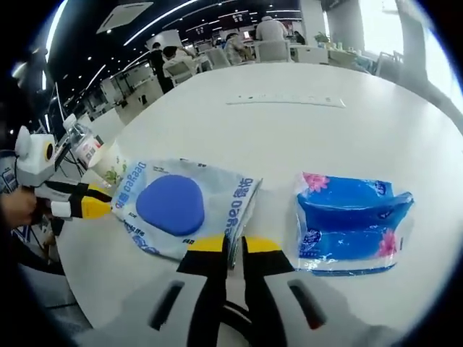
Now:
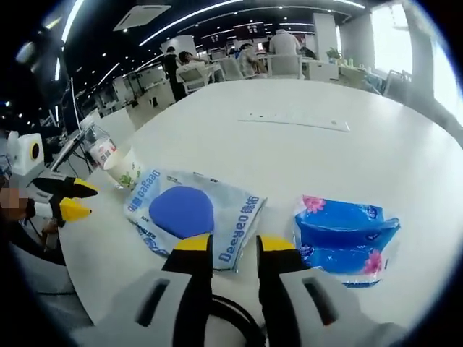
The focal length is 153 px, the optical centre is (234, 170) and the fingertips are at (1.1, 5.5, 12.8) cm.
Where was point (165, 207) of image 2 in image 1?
[152, 200]
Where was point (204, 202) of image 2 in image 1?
[193, 189]
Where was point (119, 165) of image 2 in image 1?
[103, 160]
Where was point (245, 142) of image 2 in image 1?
[235, 123]
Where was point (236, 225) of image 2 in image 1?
[229, 213]
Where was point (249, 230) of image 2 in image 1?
[244, 217]
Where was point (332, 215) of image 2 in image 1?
[337, 193]
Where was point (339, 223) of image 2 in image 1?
[347, 202]
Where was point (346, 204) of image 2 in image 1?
[352, 180]
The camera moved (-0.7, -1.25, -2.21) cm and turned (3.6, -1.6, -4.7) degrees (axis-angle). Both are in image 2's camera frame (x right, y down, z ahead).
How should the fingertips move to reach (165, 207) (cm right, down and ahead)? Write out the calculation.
In image 1: (152, 200)
Lens distortion: too large to triangulate
Depth: about 20.3 cm
Right of the camera: about -10.1 cm
Down from the camera: about 5.3 cm
From the fingertips = (right, down, depth) - fingertips = (-10.1, 5.3, 20.3) - (1.1, 5.5, 12.8) = (-11.2, -0.2, 7.5) cm
Would the fingertips close on that exact spot? no
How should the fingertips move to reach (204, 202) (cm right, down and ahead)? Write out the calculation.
In image 1: (193, 189)
Lens distortion: small
Without the rotation = (193, 189) rotated by (-3.6, 1.6, 4.7) degrees = (195, 195)
Disparity in x = 195 - 204 = -9 px, too small to triangulate
Depth: about 20.0 cm
Right of the camera = (x - centre x) * depth / focal length = (204 - 234) * 20.0 / 153 = -3.9 cm
Down from the camera = (y - centre y) * depth / focal length = (202 - 170) * 20.0 / 153 = 4.2 cm
From the fingertips = (right, down, depth) - fingertips = (-3.9, 4.2, 20.0) - (1.1, 5.5, 12.8) = (-5.0, -1.3, 7.2) cm
Would the fingertips close on that exact spot? no
